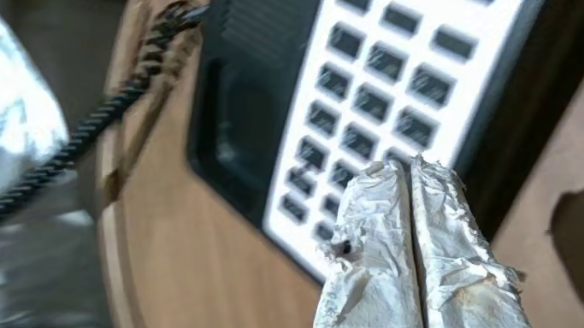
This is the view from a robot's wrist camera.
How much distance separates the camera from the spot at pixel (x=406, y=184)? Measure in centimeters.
around 10.8 cm
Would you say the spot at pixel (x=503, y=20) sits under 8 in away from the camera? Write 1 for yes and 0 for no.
1
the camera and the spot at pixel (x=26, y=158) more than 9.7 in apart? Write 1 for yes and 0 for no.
1
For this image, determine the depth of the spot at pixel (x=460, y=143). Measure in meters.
around 0.166 m
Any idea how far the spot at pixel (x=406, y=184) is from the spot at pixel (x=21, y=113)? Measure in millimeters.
around 511 mm
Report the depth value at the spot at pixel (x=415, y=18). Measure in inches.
around 6.9 in
